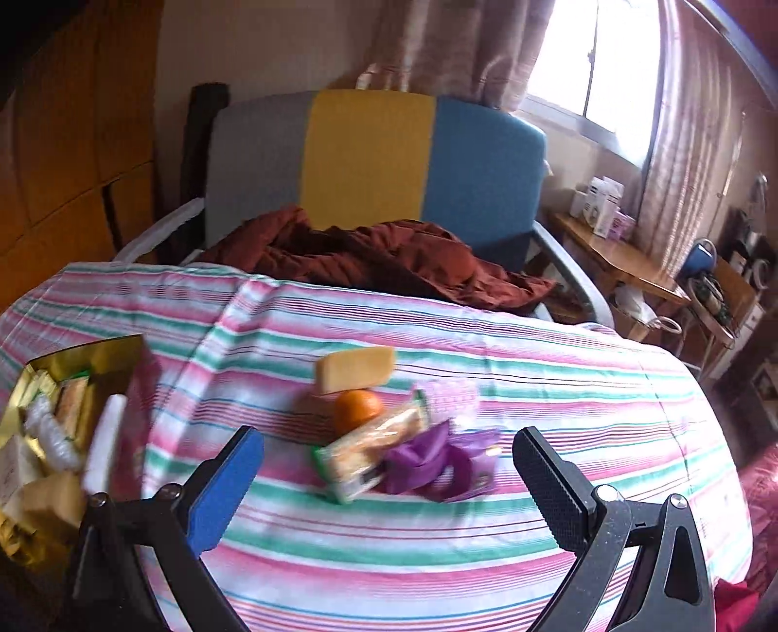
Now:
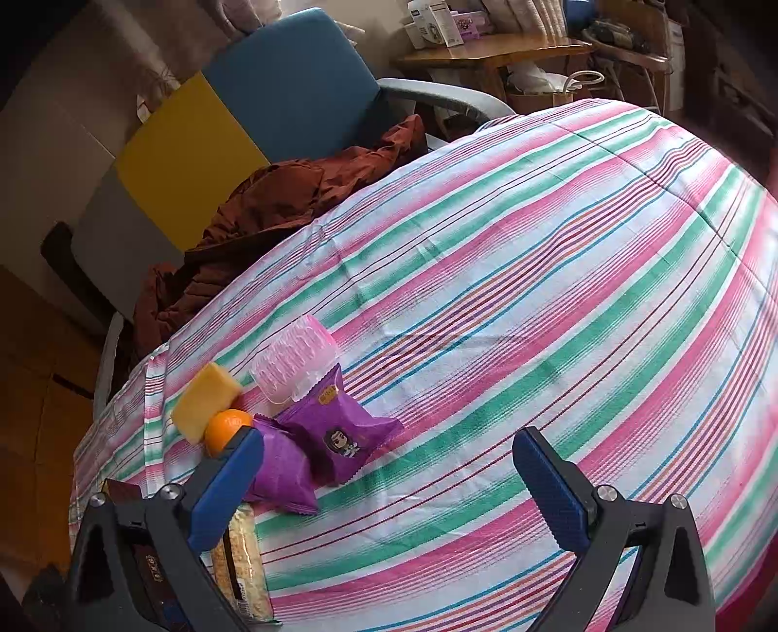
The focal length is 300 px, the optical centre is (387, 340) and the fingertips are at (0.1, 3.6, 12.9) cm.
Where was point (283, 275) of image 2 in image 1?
[436, 330]
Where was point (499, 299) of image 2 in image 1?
[569, 444]
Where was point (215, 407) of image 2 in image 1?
[366, 383]
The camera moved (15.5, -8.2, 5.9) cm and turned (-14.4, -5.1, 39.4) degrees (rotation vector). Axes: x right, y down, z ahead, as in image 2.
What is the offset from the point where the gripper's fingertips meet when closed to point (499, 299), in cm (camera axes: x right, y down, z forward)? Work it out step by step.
Match in image 1: (569, 444)
Lens distortion: too large to triangulate
Depth by eye ≈ 20.1 cm
Right of the camera ≈ 7.9 cm
Down from the camera ≈ -2.9 cm
From the fingertips = (right, down, depth) - fingertips = (7.9, -2.9, 20.1) - (0.1, 3.6, 12.9) = (7.8, -6.5, 7.2) cm
Would closing now pinch that exact spot? no
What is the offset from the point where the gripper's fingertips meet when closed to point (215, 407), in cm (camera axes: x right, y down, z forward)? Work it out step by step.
Match in image 1: (366, 383)
Lens distortion: too large to triangulate
Depth by eye ≈ 20.8 cm
Right of the camera ≈ -13.8 cm
Down from the camera ≈ 5.3 cm
From the fingertips = (right, down, depth) - fingertips = (-13.8, 5.3, 20.8) - (0.1, 3.6, 12.9) = (-13.9, 1.7, 7.9) cm
Would closing now pinch that exact spot? no
